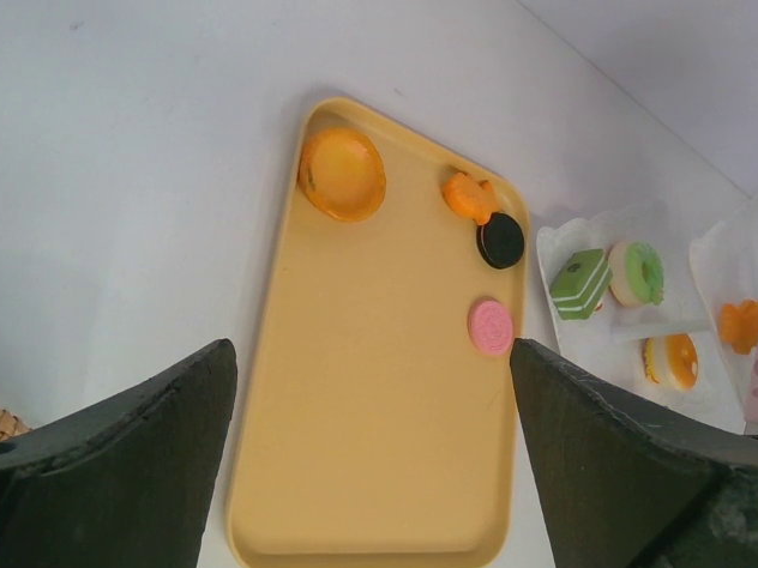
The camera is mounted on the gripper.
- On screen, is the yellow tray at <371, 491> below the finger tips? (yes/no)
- Yes.
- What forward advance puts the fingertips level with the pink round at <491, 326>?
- About 16.0 centimeters.
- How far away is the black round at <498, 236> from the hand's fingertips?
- About 30.6 centimeters.
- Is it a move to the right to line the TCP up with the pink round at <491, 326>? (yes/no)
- Yes.
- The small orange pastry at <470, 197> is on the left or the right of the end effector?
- Right.
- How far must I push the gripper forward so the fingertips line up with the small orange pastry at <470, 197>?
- About 23.7 centimeters.
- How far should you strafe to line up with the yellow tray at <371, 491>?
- Left 0.4 centimeters.
